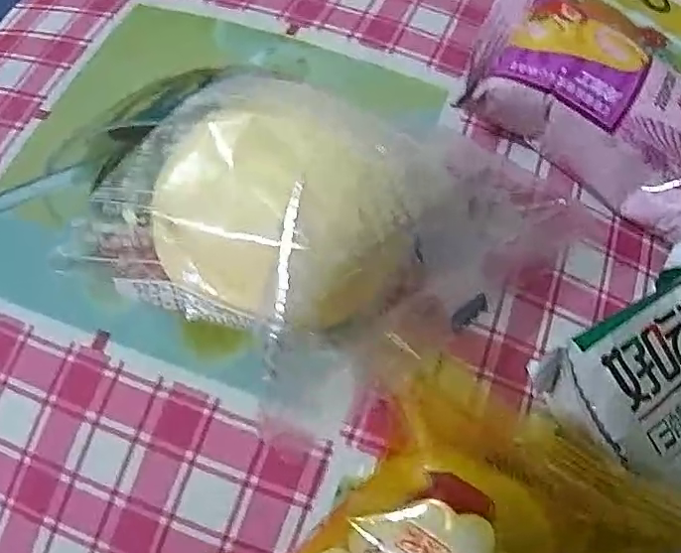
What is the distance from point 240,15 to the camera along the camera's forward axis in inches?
7.69

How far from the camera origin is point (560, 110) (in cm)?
15.5

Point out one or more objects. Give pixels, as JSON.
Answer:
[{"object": "clear-wrapped round bun", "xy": [273, 231]}]

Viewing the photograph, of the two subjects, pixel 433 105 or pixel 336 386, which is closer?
pixel 336 386

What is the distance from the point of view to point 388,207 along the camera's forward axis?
0.11 metres

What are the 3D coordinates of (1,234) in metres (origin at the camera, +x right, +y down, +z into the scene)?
(-0.092, -0.016, 0.150)

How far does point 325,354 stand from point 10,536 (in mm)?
84

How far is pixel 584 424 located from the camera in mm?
122

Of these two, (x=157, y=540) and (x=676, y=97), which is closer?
(x=157, y=540)

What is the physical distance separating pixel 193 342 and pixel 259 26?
0.11m

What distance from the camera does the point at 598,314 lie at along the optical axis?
158 millimetres

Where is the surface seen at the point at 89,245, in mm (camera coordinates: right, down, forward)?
(-65, -11, 150)

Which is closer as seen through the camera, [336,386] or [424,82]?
[336,386]

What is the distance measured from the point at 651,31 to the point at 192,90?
0.607ft

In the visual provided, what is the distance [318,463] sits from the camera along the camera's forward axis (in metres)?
0.13

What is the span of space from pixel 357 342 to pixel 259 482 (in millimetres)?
41

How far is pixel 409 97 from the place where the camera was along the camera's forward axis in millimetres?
184

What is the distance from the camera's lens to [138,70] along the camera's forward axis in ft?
0.59
